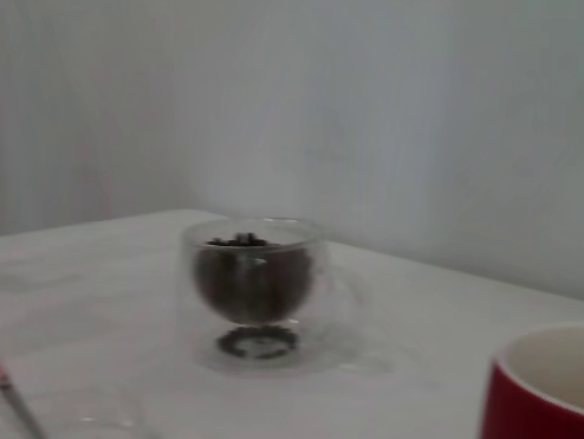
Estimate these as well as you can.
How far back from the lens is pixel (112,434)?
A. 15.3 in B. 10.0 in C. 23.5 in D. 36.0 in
A
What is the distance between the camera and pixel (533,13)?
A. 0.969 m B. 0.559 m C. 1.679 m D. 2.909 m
B
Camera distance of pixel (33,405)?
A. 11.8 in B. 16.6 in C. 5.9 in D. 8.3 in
B
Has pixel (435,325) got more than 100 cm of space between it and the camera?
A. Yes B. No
B
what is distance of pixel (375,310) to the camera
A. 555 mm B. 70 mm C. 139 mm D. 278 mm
A
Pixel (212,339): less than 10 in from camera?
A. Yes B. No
B
